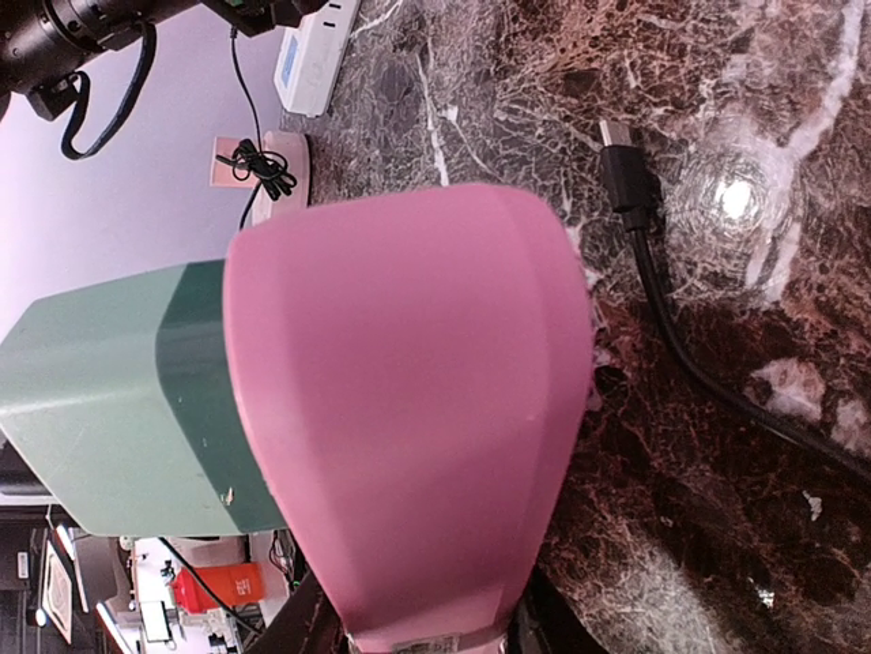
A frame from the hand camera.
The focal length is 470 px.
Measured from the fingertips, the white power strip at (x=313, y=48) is 11.4 in away.
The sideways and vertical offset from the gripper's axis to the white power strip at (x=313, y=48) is 2.8 in left and 5.4 in up.
